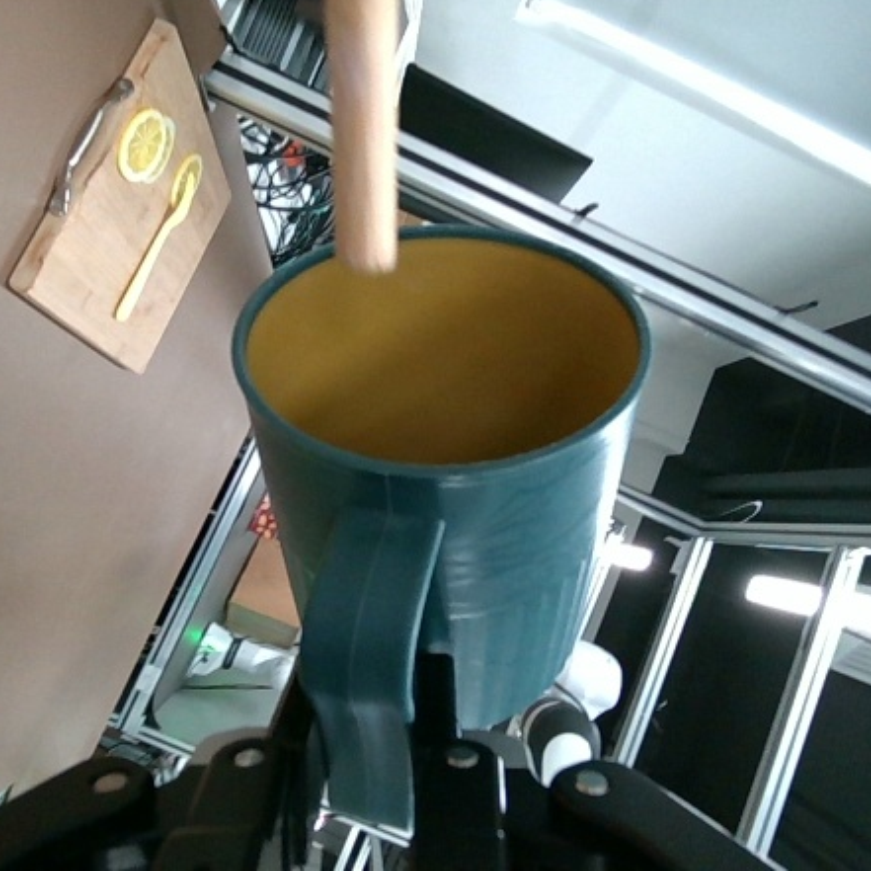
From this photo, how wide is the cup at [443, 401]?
6.5 cm
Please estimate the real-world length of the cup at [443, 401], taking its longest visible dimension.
10.9 cm
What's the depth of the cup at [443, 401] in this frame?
19.4 cm
